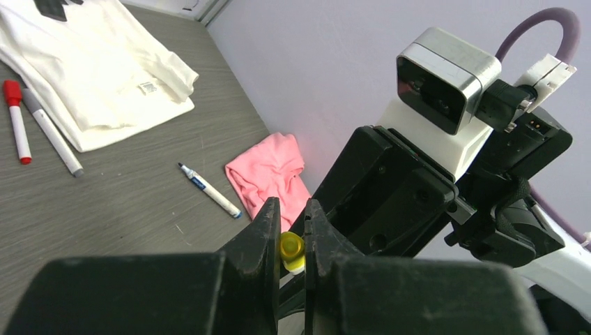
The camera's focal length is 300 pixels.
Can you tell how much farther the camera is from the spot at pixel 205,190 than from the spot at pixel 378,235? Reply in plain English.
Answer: It's 34.2 cm deeper.
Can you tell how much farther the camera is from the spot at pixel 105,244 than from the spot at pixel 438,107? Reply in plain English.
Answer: It's 19.6 cm deeper.
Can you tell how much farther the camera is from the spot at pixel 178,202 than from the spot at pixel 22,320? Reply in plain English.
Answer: It's 42.9 cm deeper.
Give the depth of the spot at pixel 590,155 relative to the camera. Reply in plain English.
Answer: Looks like 55.0 cm.
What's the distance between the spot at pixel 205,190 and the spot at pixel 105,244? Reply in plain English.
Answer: About 17.8 cm, straight-line.
